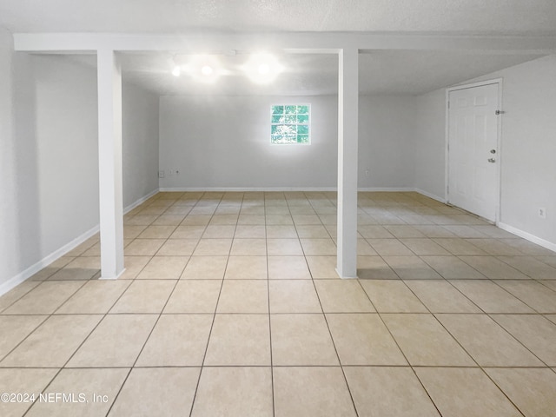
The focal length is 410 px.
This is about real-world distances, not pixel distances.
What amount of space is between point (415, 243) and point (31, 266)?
12.9ft

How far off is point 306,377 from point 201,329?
828 mm

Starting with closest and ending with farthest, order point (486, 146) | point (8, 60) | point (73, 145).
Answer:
point (8, 60), point (73, 145), point (486, 146)

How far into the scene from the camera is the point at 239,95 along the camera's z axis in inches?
346

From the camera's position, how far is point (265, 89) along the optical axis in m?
7.57

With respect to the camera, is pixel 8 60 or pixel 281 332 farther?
pixel 8 60

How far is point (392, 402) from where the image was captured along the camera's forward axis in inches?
74.2

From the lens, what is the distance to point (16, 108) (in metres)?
3.37

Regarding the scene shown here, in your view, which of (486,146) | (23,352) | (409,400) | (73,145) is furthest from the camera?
(486,146)

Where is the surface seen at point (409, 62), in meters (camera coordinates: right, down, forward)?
(1.57, -1.74, 4.95)

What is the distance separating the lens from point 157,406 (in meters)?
1.86

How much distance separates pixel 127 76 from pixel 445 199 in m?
5.64

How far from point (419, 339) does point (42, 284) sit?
2.95 m

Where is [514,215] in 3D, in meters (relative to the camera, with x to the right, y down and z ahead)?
(2.99, 0.08, 5.23)

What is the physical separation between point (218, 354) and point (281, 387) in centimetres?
46

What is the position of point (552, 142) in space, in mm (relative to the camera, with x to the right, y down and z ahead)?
(2964, -709, 4484)

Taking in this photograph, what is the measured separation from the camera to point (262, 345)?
7.95 ft

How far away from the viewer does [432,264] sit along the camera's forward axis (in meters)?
3.99

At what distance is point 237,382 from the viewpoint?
2.04 meters

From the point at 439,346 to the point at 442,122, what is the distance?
5.87m

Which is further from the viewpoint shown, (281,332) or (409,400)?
(281,332)

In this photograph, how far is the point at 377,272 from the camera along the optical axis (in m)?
3.76

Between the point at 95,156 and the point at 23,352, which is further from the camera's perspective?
the point at 95,156
